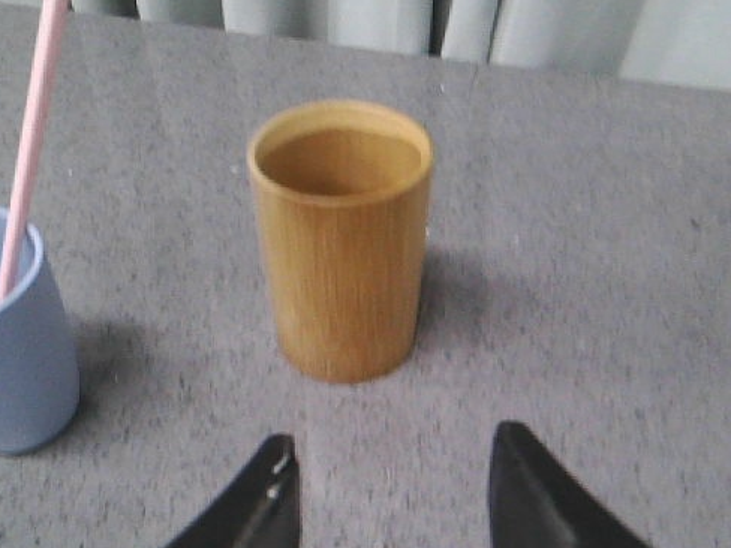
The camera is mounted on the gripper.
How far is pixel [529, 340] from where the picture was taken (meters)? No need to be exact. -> 0.42 meters
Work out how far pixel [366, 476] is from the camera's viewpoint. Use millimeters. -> 356 millimeters
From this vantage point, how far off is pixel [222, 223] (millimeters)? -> 489 millimeters
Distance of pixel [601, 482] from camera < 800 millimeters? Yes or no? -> yes
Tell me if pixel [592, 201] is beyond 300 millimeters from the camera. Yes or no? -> yes
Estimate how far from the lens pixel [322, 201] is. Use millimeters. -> 303 millimeters
